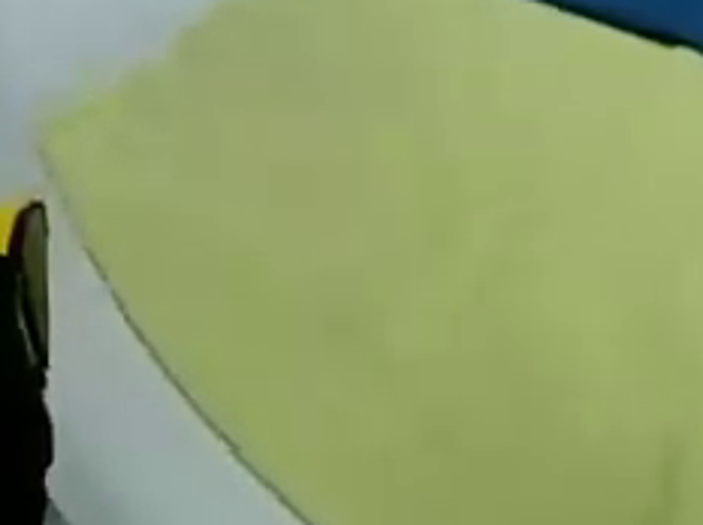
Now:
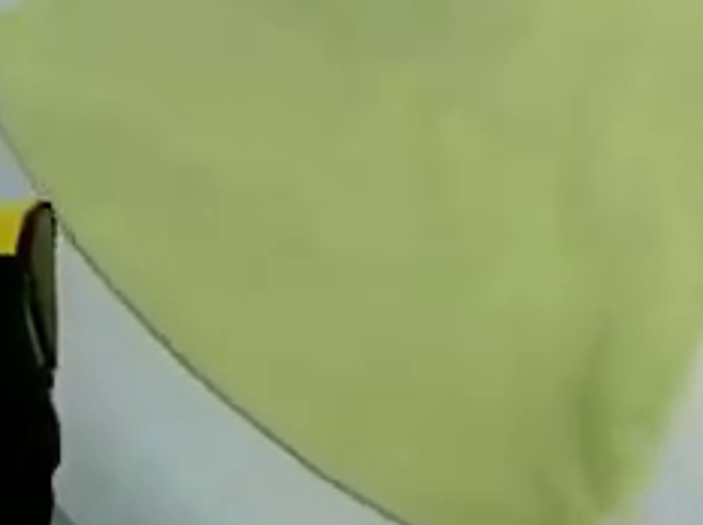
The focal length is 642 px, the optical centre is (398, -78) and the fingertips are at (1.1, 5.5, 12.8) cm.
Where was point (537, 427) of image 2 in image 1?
out of view
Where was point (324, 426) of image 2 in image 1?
out of view
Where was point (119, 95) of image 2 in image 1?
[195, 196]
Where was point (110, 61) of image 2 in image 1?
[186, 161]
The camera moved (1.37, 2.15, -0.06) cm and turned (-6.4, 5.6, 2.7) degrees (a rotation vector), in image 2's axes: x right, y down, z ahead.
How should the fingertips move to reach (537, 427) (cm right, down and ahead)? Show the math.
In image 1: out of view, so can't triangulate
Depth ≈ 12.6 cm
Right of the camera ≈ 3.6 cm
Down from the camera ≈ 13.2 cm
From the fingertips = (right, down, depth) − fingertips = (3.6, 13.2, 12.6) − (1.1, 5.5, 12.8) = (2.5, 7.7, -0.2) cm
Between the fingers? no
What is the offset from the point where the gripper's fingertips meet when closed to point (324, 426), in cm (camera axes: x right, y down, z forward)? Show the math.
In image 1: out of view, so can't triangulate
Depth ≈ 13.5 cm
Right of the camera ≈ -2.0 cm
Down from the camera ≈ 13.8 cm
From the fingertips = (right, down, depth) − fingertips = (-2.0, 13.8, 13.5) − (1.1, 5.5, 12.8) = (-3.1, 8.3, 0.7) cm
Between the fingers? no
